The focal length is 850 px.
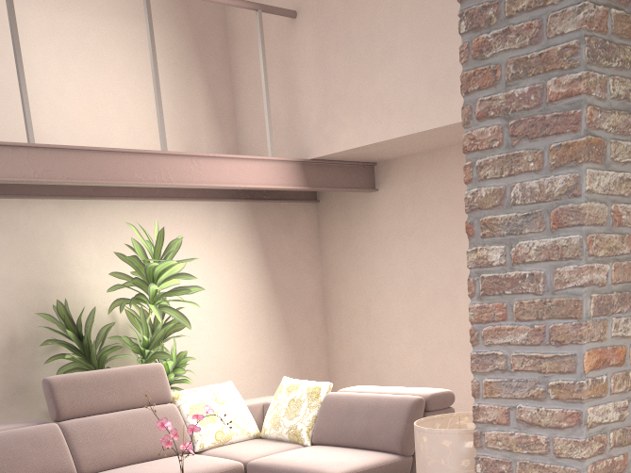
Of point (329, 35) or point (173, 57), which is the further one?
point (173, 57)

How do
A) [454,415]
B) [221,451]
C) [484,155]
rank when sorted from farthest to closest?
[221,451]
[454,415]
[484,155]

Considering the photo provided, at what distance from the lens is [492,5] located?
2.57m

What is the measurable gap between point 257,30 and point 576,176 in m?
4.45

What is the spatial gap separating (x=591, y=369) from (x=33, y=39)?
496 cm

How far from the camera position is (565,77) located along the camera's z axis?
239 centimetres

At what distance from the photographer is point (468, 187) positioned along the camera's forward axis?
262cm

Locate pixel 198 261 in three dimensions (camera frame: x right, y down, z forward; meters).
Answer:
(-0.89, 0.19, 6.79)

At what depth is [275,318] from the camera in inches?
285

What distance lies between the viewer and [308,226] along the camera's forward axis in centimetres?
757

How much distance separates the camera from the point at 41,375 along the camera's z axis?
585 centimetres

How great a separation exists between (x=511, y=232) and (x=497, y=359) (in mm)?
358

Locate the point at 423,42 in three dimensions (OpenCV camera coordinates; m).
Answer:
(0.67, -1.13, 5.84)

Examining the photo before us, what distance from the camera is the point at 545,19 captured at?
96.3 inches

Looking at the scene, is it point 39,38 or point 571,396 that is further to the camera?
point 39,38

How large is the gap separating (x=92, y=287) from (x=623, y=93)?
4467mm

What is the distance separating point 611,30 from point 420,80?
11.3 feet

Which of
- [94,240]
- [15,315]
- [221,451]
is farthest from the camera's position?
[94,240]

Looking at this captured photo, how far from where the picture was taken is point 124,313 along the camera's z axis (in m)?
6.33

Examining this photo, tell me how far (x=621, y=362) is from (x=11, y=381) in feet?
14.5

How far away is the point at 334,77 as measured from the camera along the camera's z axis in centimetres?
645

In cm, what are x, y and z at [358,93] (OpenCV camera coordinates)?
(29, -90, 627)

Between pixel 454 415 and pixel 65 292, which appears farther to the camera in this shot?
pixel 65 292
